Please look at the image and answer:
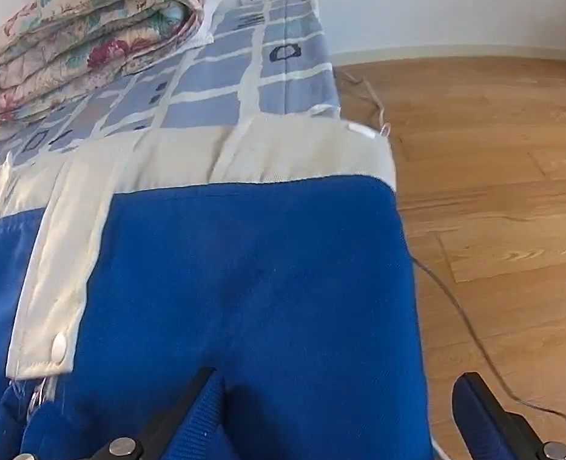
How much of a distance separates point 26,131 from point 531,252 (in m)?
1.20

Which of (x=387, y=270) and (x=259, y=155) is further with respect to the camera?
(x=259, y=155)

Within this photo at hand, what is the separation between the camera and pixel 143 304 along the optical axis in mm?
136

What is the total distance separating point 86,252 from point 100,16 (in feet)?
2.58

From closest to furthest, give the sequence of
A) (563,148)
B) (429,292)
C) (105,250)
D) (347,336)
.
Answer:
1. (347,336)
2. (105,250)
3. (429,292)
4. (563,148)

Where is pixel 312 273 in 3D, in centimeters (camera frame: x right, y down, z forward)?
(1.0, 1.5, 12.4)

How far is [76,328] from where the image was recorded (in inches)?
5.40

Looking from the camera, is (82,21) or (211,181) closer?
(211,181)

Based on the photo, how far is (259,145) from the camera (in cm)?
17.7

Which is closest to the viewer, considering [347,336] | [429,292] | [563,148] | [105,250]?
[347,336]

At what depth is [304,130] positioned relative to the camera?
18.3 cm

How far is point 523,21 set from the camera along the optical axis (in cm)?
103.7

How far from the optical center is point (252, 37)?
29.50 inches

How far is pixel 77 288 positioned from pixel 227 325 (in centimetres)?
7.9

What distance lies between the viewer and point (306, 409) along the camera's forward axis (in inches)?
3.75

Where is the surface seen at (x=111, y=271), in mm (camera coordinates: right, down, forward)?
(-74, 16, 148)

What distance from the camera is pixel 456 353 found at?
49.2 centimetres

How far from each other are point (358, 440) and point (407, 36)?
138.9 centimetres

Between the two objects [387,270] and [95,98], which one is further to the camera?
[95,98]

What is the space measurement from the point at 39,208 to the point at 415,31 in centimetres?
133.8

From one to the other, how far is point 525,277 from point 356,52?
1.01 metres

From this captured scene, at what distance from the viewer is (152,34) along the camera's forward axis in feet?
2.40

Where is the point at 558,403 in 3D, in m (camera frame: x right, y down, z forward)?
(0.392, 0.244, 0.385)
